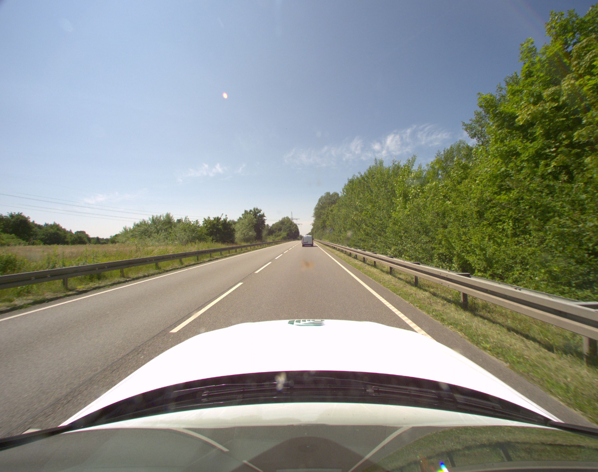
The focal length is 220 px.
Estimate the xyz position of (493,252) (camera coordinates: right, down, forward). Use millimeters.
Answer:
(5245, 485, 6157)

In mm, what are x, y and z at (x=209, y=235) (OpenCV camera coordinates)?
(-13681, 174, 32557)

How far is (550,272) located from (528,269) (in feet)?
1.28

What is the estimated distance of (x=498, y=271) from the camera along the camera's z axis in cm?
619

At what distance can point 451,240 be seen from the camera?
7972 millimetres

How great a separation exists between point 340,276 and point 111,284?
25.4 ft

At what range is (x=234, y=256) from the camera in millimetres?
18191

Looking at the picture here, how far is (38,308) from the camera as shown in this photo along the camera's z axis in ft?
16.3

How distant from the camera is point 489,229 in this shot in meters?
6.91

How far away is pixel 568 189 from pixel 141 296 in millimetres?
9780

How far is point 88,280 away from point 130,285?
3400mm

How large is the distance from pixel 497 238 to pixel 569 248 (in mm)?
2746

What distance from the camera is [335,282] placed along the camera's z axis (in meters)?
7.34

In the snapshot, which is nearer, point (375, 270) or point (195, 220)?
point (375, 270)

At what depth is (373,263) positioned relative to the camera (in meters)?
10.6

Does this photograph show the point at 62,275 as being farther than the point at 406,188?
No

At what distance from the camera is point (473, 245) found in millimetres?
6723

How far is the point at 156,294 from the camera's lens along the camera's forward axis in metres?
6.17

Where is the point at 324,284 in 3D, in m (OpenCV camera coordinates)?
(0.68, 1.57, 7.06)

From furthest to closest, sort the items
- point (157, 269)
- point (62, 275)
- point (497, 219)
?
point (157, 269) → point (497, 219) → point (62, 275)

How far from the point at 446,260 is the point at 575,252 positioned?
4.56 m

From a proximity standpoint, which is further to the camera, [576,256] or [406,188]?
[406,188]

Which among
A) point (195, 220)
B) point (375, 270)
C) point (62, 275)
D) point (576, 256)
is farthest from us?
point (195, 220)
